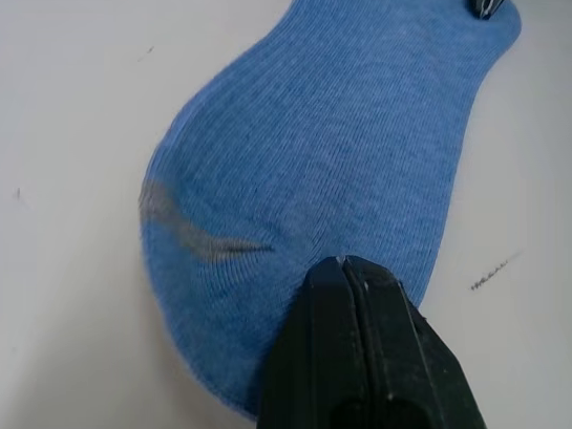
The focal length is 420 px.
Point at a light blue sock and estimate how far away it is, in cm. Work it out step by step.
Position in the image: (316, 151)
Opposite edges: (169, 131), (442, 229)
Size in the image = √((442 - 169)² + (229 - 131)²) = 290 px
Real size ≈ 7.6 cm
Depth = focal length × real size / size in the image = 420 × 7.6 / 290 = 11.0 cm
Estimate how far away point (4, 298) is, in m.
0.094
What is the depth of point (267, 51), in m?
0.126
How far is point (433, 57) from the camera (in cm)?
14.8
